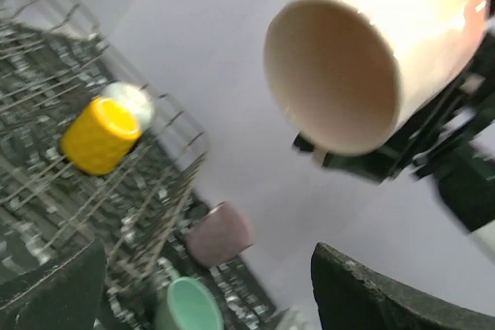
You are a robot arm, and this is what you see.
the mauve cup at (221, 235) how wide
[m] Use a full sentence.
Measured across, the mauve cup at (221, 235) comes to 0.110m.
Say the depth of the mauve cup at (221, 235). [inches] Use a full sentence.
Looking through the camera, the mauve cup at (221, 235) is about 24.4in away.
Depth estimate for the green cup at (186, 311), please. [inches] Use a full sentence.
From the lens, the green cup at (186, 311) is about 20.7in away.
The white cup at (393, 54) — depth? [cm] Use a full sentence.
From the viewpoint of this photo, the white cup at (393, 54) is 16.1cm away.
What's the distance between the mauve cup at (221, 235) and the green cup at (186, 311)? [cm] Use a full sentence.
Taking depth into account, the mauve cup at (221, 235) and the green cup at (186, 311) are 14.4cm apart.
